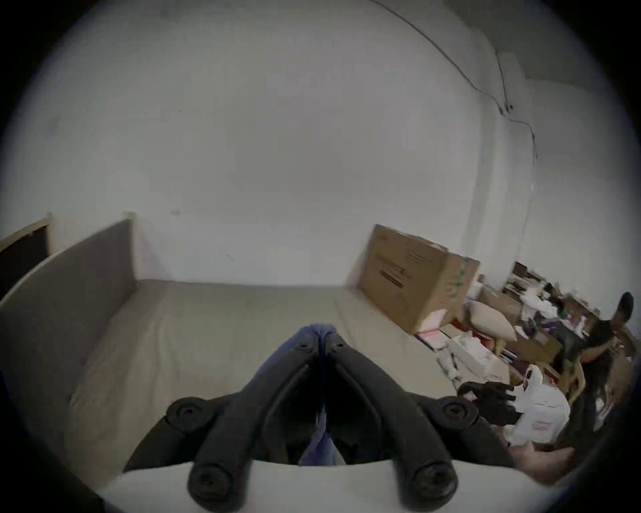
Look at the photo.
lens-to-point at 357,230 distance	125.5 cm.
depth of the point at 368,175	113.3 cm.
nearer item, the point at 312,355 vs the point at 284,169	The point at 312,355.
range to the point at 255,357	59.4 cm.
